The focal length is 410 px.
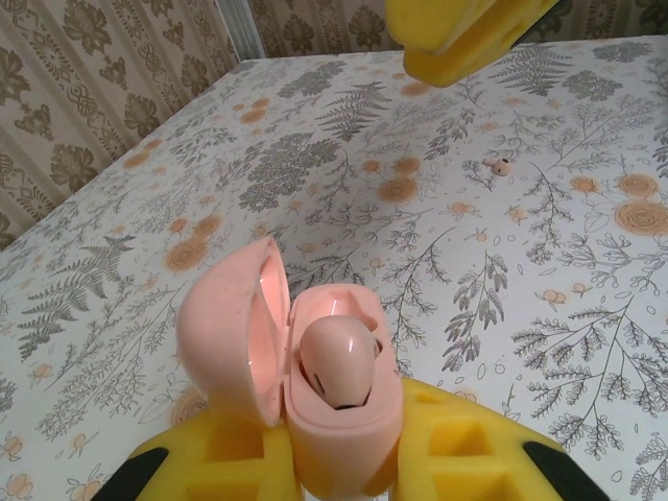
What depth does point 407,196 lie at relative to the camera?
39.1cm

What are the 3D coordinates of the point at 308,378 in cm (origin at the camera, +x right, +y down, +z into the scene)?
(-0.5, 2.3, 7.4)

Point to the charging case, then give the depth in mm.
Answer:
(329, 424), 68 mm

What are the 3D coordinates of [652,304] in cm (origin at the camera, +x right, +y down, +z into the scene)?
(20.3, 3.4, 26.0)

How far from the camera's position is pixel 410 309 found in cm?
30.0

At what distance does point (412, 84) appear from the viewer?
1.829 ft

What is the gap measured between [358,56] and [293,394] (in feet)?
2.29

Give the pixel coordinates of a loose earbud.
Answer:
(501, 165)

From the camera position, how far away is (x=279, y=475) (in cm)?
6.3

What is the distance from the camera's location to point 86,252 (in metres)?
0.45

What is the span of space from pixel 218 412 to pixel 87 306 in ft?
1.25

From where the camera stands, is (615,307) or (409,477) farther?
(615,307)

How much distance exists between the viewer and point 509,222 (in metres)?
0.34

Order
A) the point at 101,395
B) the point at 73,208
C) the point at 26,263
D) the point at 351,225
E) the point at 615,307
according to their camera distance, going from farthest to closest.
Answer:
the point at 73,208, the point at 26,263, the point at 351,225, the point at 101,395, the point at 615,307

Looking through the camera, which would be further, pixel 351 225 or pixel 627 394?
pixel 351 225

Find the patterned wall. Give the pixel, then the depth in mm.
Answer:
(104,84), 592 mm

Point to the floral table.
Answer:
(585, 344)

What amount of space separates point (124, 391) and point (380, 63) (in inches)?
22.39

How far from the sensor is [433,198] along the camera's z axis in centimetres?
38.0

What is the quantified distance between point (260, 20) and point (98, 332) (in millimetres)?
674

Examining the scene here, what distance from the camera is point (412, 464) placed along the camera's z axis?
6.4cm
